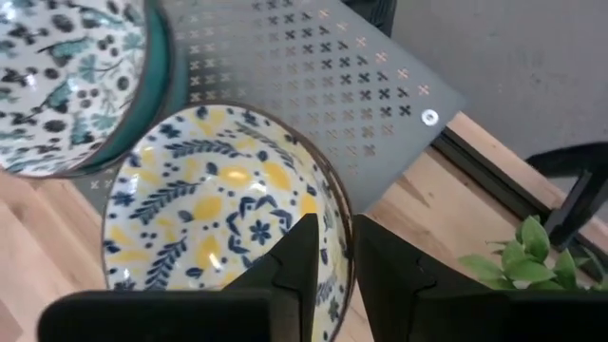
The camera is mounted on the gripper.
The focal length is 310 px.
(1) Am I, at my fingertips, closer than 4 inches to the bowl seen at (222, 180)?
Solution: Yes.
